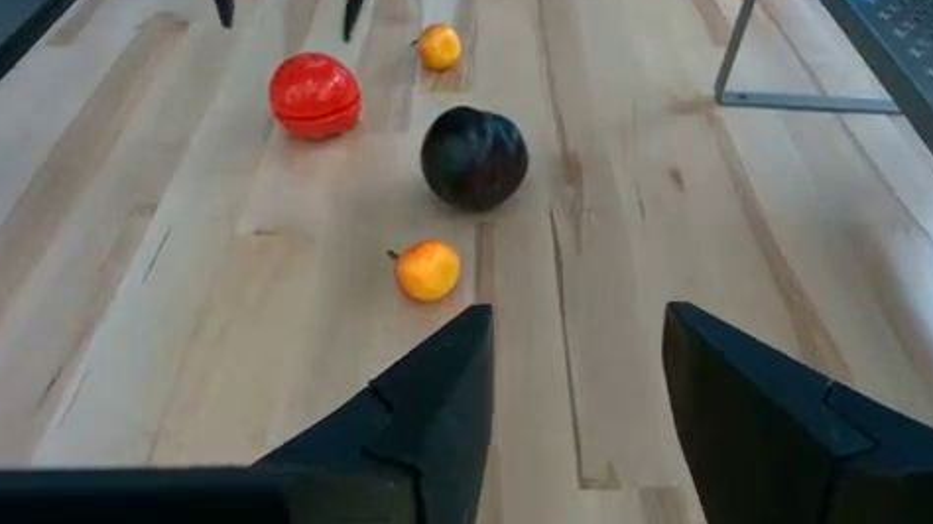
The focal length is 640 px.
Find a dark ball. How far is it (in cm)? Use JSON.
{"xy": [471, 146], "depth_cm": 34.1}
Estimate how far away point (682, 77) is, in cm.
50.3
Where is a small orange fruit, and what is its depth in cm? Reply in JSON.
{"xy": [428, 262], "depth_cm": 31.5}
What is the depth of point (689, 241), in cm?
37.6
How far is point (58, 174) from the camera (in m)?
0.372
